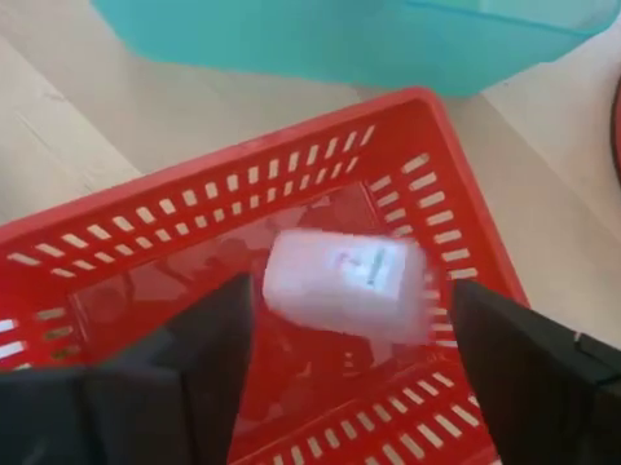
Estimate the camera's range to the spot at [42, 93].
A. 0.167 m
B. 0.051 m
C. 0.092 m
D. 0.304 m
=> A
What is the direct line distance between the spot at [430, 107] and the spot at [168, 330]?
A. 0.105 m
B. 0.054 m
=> A
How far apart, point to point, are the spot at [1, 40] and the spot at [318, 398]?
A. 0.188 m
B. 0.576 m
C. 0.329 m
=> A
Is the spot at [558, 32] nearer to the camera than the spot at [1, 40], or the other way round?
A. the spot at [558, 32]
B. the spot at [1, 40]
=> A
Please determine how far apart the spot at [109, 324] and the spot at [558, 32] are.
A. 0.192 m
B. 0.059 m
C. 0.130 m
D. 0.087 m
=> A
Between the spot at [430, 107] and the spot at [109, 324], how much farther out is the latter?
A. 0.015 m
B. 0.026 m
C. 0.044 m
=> B
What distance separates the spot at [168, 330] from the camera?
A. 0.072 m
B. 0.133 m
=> A
